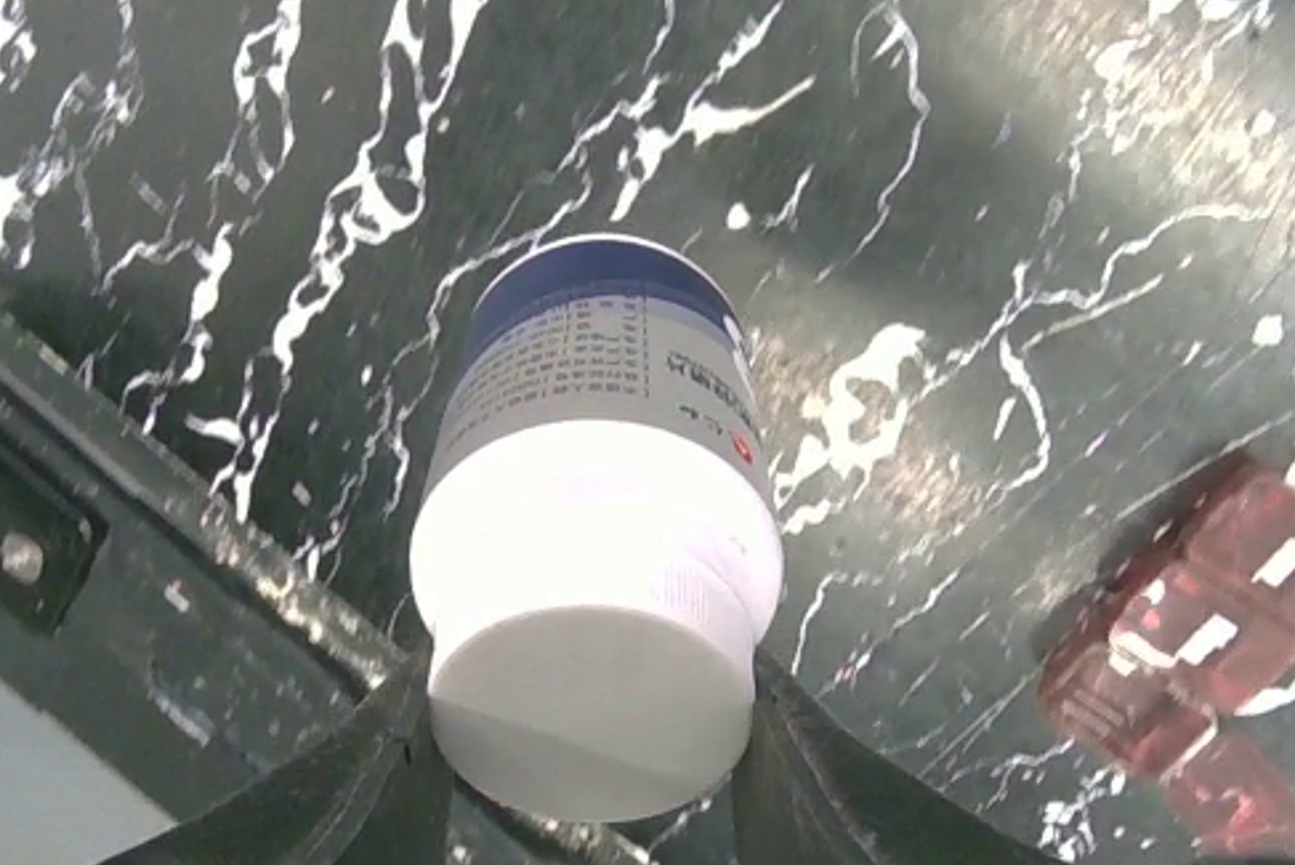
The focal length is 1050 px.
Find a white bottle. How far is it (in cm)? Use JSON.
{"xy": [596, 549], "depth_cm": 11.9}
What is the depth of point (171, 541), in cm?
40.7
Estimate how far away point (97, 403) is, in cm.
39.0
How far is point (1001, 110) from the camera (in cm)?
25.8
